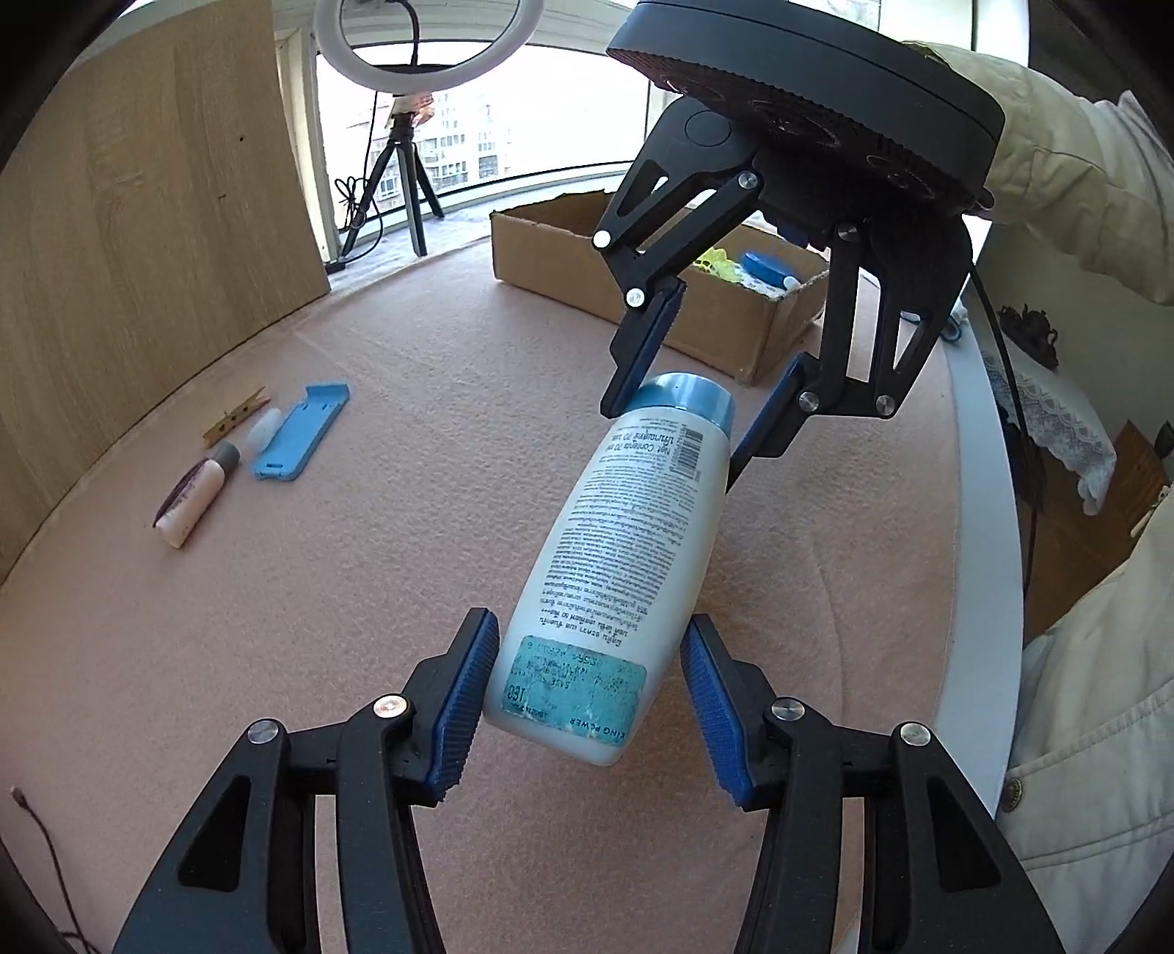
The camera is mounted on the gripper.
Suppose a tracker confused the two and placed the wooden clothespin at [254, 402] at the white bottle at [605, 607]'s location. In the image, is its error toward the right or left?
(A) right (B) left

(A)

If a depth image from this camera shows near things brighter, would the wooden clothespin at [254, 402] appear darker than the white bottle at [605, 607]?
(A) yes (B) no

(A)

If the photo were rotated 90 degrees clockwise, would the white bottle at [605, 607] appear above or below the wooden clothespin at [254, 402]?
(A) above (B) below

(B)

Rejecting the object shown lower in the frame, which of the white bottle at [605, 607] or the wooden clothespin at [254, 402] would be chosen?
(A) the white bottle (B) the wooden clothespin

(B)

